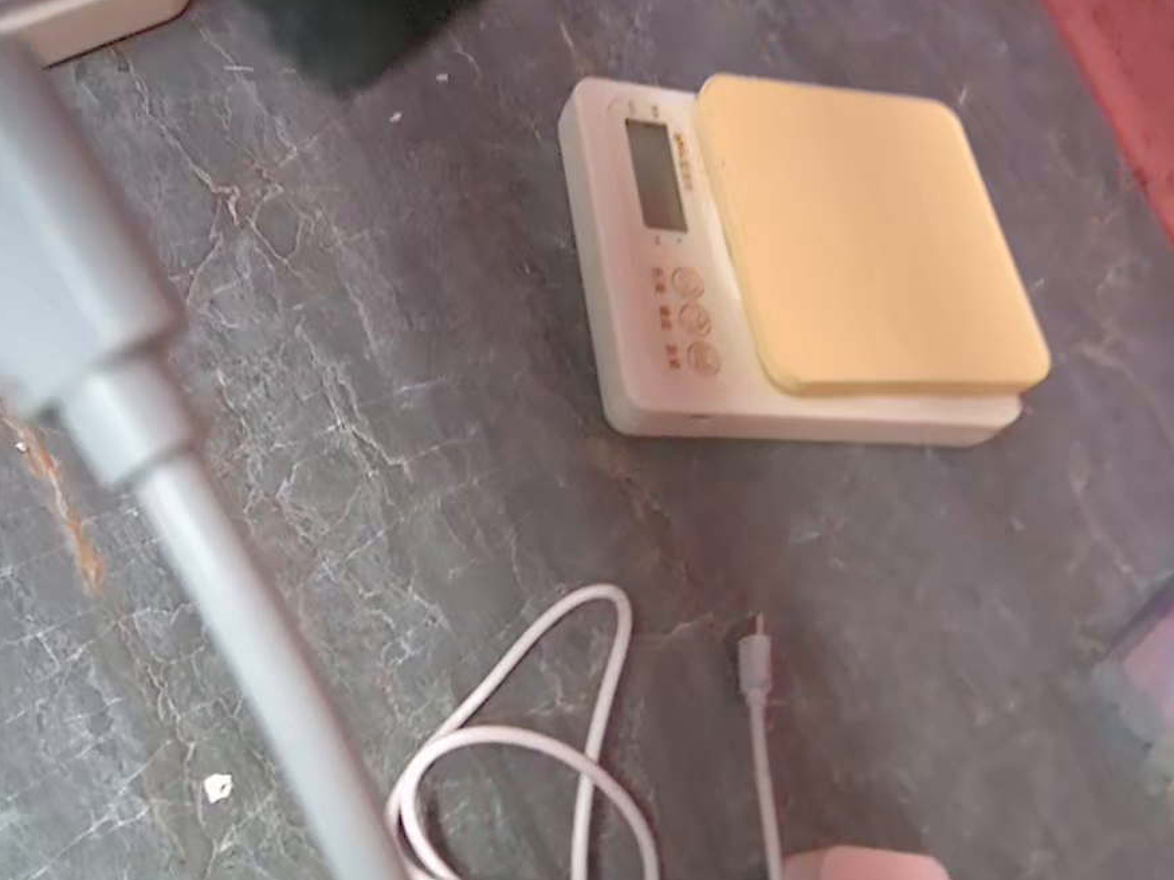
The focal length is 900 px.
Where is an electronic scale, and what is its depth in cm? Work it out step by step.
Location: (798, 274)
Endpoints: (797, 438), (810, 86)
Size in pixels = √((810 - 797)² + (438 - 86)²) = 352 px
Real size ≈ 13.7 cm
Distance = focal length · real size / size in pixels = 900 · 13.7 / 352 = 35.0 cm
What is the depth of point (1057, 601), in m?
0.353
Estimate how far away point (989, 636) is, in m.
0.337
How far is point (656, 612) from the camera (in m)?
0.299
